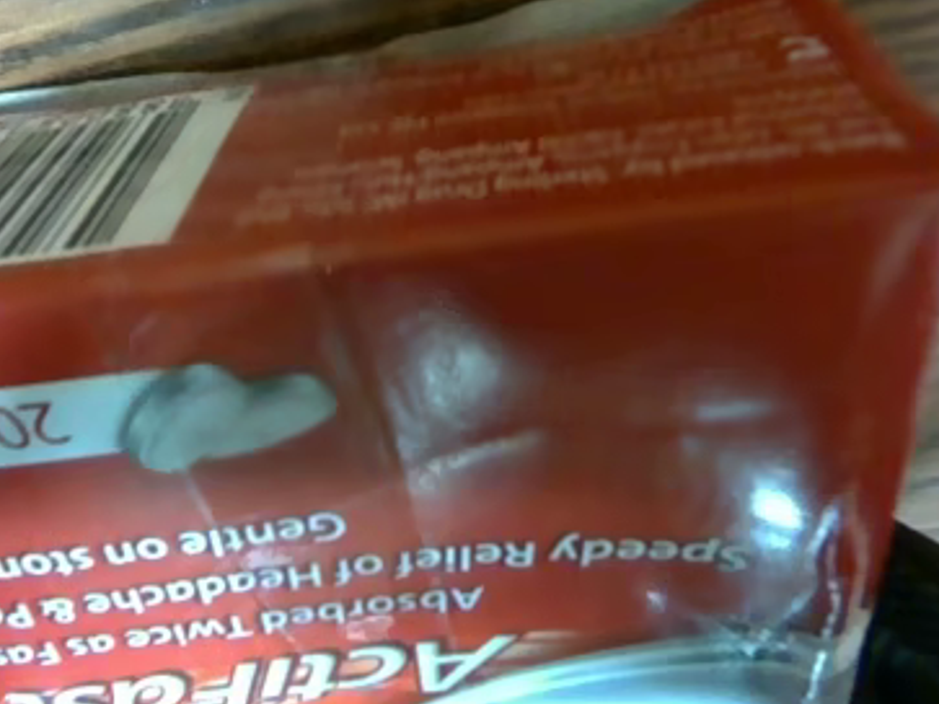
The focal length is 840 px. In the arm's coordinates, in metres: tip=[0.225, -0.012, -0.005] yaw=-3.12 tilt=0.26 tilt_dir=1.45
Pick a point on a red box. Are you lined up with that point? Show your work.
Red box: at (342, 389)
Where the gripper would land: (412, 505)
Error right in the image ≈ -0.003 m
Error up in the image ≈ 0.054 m
Image right, in the arm's axes = (cos(yaw), sin(yaw)) = (cos(-3.12), sin(-3.12)) = (-1.000, -0.022)
Image up, in the arm's axes = (-sin(yaw), cos(yaw)) = (0.022, -1.000)
Move = error right × image right + error up × image up = -0.003 × (-1.000, -0.022) + 0.054 × (0.022, -1.000) = (0.004, -0.054) m
Goal = tip + move = (0.225, -0.012) + (0.004, -0.054) = (0.229, -0.066) m
Distance to move = √(0.004² + (-0.054)²) = 0.054 m
Lined up (within 0.02 m)? 0.054 ≥ 0.02, so no
